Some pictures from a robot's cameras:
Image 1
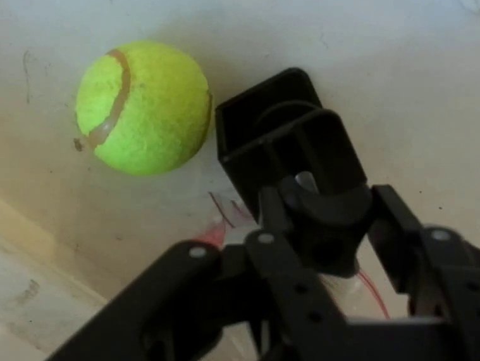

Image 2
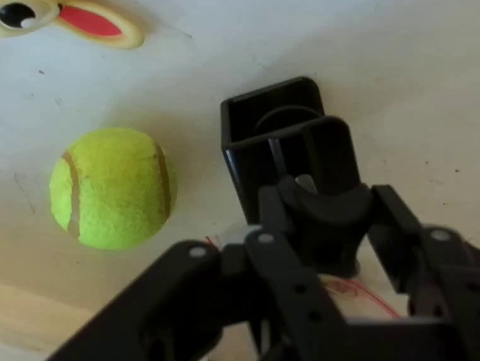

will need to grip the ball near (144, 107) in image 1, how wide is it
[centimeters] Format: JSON {"estimate_cm": 5.8}
